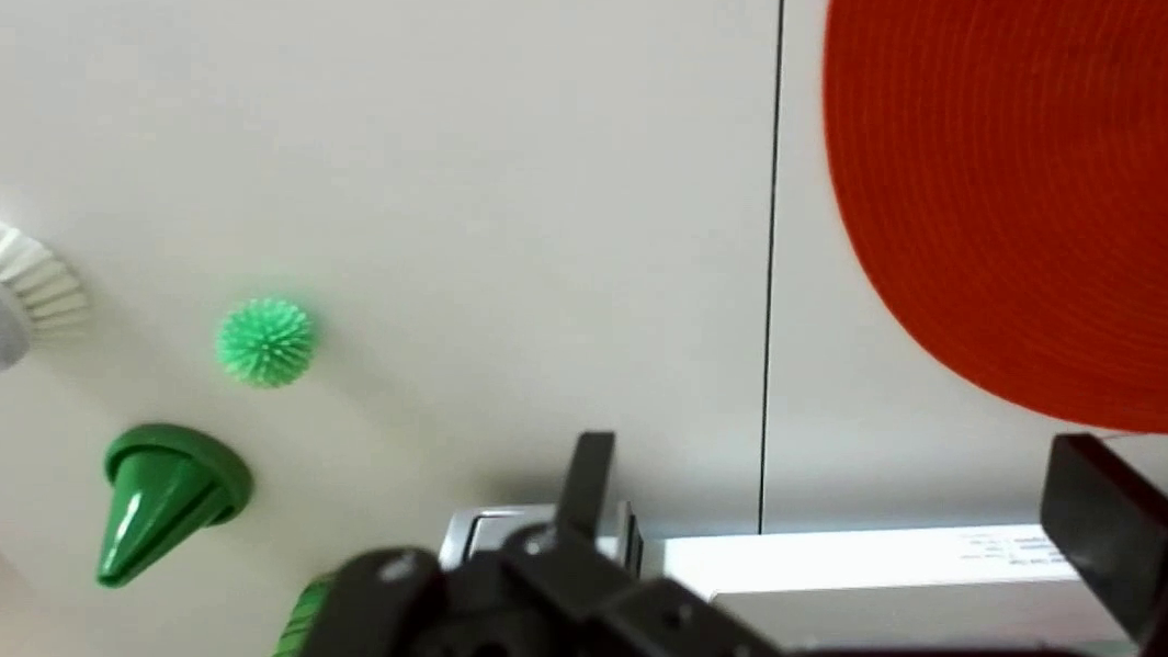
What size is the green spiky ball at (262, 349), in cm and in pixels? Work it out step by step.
True size ≈ 4.0 cm
Edge pixels: (246, 383), (287, 299)
Size in the image = sqrt((287 - 246)^2 + (383 - 299)^2) = 93 px
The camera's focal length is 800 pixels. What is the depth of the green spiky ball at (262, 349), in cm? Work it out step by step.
Distance from the camera = focal length * true size / size in the image = 800 * 4.0 / 93 = 34.4 cm
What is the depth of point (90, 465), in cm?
43.5
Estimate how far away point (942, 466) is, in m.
0.407
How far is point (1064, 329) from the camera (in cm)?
34.6
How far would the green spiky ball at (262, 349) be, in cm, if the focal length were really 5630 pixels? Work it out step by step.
Distance from the camera = focal length * true size / size in the image = 5630 * 4.0 / 93 = 242.2 cm
